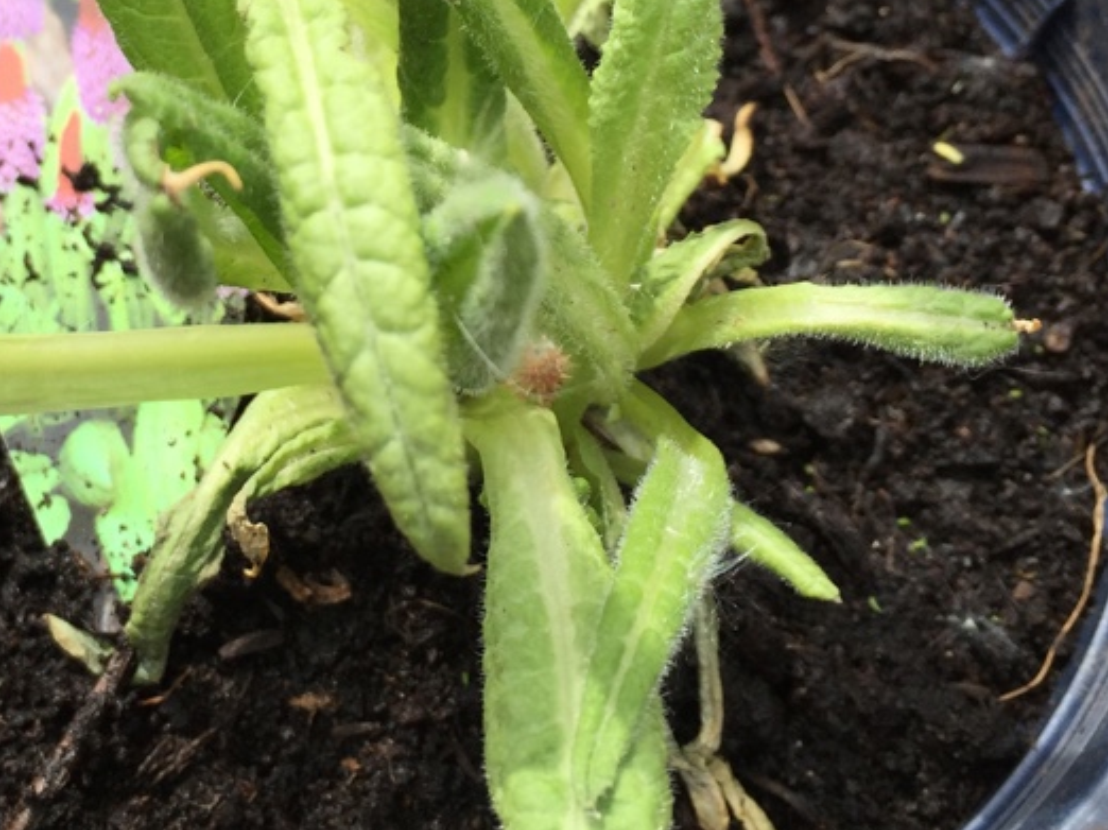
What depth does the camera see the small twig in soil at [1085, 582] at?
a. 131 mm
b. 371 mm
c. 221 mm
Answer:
b
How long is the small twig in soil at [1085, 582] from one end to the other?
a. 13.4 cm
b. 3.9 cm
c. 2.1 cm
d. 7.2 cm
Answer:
b
